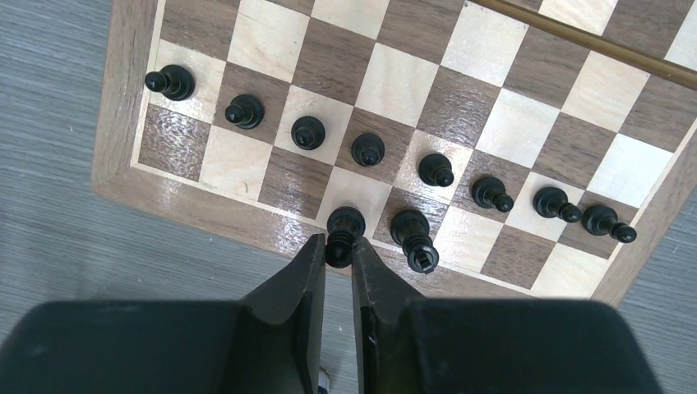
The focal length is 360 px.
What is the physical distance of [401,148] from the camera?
0.170 metres

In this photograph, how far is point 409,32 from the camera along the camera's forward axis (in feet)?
0.509

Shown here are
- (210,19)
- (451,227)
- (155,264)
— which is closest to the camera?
(210,19)

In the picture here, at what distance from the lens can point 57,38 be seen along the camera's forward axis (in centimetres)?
18.2

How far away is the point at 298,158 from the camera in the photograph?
17.2cm

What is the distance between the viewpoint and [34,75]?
18.7 cm

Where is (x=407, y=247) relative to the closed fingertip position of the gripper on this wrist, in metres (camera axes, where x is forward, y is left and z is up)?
(0.006, -0.030, -0.002)

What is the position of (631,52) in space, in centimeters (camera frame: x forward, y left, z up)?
(15.6, -12.7, 6.6)

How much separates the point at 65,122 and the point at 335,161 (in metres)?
0.153

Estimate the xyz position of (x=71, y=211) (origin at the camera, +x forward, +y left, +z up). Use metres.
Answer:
(0.208, 0.162, -0.006)

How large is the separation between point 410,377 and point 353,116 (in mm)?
139

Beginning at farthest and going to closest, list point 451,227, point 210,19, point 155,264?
point 155,264, point 451,227, point 210,19

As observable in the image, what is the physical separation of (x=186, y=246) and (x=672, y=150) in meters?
0.262

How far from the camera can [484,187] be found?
16.9 cm

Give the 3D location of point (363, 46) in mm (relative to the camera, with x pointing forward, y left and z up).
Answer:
(157, -9, 69)

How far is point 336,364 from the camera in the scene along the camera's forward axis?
236 millimetres

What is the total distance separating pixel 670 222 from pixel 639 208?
1.9 centimetres

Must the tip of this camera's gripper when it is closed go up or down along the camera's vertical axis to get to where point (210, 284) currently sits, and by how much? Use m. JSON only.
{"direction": "down", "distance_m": 0.034}

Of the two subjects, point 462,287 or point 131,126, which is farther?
point 462,287

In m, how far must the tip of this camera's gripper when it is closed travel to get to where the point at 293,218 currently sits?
0.040

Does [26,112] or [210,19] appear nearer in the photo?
[210,19]

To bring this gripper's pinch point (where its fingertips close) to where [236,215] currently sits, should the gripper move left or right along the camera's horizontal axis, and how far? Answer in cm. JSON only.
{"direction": "left", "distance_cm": 5.2}

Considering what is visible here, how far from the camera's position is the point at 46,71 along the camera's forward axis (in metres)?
0.186

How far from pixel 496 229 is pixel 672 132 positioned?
0.302 ft

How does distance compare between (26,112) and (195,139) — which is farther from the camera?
(26,112)

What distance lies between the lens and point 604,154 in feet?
0.557

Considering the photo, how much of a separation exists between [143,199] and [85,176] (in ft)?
0.178
